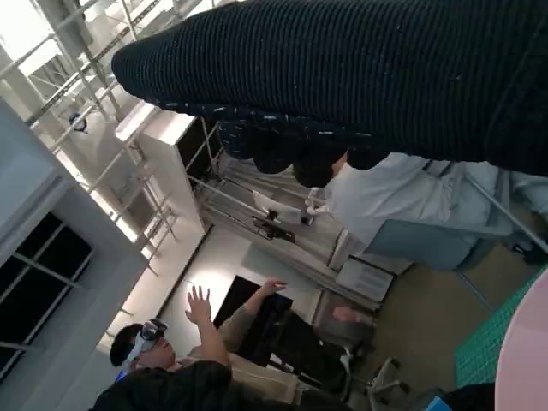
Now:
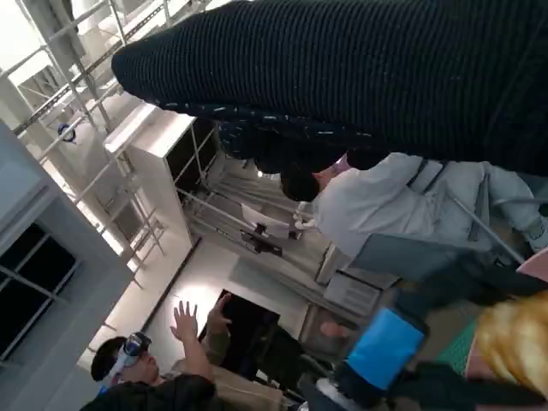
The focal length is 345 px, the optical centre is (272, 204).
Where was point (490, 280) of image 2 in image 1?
moved
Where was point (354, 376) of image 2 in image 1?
moved
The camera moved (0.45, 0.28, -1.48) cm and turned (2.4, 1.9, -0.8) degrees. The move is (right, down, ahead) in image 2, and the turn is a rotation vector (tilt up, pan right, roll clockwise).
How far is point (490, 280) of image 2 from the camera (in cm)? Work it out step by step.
In image 1: it moved, so can't triangulate
Depth ≈ 23.5 cm
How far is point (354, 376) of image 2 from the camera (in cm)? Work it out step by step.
In image 1: it moved, so can't triangulate
Depth ≈ 26.1 cm
